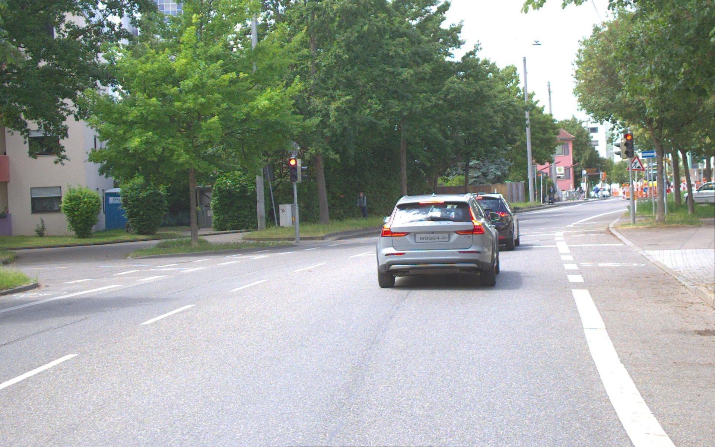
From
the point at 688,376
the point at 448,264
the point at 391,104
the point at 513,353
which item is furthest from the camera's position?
the point at 391,104

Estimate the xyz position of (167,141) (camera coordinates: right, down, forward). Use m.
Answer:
(-6.14, -2.50, 41.69)

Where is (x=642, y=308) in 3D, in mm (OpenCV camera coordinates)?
(3788, 1179, 16835)

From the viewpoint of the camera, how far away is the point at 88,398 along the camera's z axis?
386 inches

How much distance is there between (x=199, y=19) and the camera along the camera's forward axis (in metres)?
44.6

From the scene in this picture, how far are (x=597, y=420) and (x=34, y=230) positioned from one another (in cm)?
5453

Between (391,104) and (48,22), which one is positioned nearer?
(48,22)

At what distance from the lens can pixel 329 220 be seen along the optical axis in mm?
60488

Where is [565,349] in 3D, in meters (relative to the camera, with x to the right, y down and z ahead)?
(2.05, 1.26, 12.48)

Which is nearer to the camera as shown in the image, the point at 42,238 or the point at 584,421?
the point at 584,421

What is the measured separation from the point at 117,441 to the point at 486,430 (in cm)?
233

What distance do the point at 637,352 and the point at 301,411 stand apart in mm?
4778

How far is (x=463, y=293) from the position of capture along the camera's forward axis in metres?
19.0

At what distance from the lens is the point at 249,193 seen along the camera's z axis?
206 ft

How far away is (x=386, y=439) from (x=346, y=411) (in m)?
0.98

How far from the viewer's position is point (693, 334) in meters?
14.0

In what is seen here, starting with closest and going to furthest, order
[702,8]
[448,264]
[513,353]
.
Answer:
1. [513,353]
2. [448,264]
3. [702,8]

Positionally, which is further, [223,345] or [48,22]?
[48,22]

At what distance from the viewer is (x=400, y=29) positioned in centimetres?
5494

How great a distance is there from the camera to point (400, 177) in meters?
75.5

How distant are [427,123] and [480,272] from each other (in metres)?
46.2

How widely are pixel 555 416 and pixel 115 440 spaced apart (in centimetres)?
296

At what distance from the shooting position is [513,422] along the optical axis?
8549 mm
